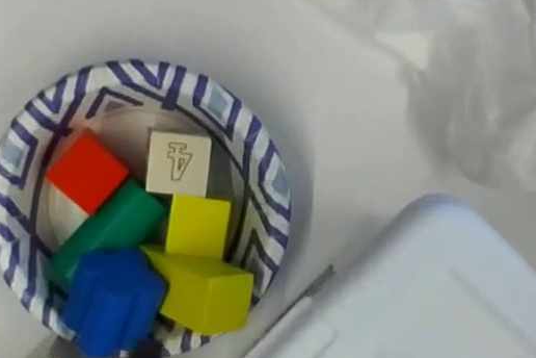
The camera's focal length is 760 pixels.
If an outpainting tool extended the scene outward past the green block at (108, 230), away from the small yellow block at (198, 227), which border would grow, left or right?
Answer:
left
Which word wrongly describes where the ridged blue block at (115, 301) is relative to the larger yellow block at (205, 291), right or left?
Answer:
right
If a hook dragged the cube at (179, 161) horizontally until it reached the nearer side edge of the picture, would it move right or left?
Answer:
left
